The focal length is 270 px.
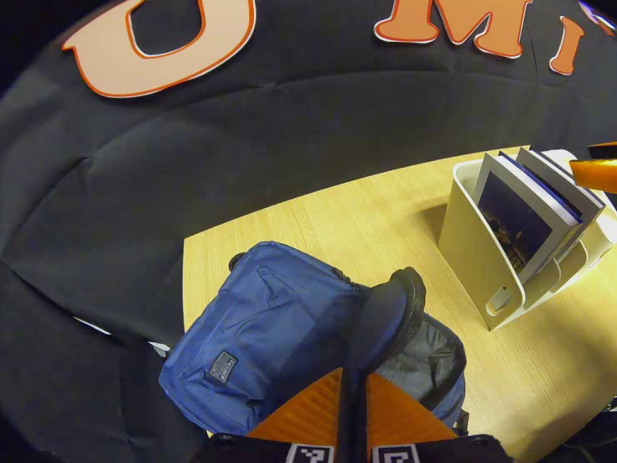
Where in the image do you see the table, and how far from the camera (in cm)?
[564, 359], 25.9 cm

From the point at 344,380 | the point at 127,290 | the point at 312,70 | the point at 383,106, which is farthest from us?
the point at 127,290

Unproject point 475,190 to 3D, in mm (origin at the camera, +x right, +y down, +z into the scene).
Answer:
(264, -83, 368)

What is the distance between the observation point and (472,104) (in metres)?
0.496

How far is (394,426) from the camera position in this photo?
6.9 cm

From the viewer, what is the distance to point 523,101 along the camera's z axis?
0.493m

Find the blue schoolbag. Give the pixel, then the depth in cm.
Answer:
(267, 333), 34.3 cm

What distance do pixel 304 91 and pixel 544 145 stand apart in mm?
994

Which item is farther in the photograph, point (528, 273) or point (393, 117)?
point (393, 117)

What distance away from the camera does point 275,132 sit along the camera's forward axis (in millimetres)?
479

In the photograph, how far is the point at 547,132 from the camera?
63.3 centimetres

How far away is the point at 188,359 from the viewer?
327 mm

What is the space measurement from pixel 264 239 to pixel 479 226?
1.431ft

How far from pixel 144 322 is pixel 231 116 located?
0.639 meters

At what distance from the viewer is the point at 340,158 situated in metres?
0.588

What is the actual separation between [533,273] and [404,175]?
46.5 cm

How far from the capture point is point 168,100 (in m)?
0.350

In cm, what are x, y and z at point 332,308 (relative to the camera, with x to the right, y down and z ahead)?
(3.2, 12.1, 35.8)

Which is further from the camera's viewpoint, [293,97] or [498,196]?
[293,97]
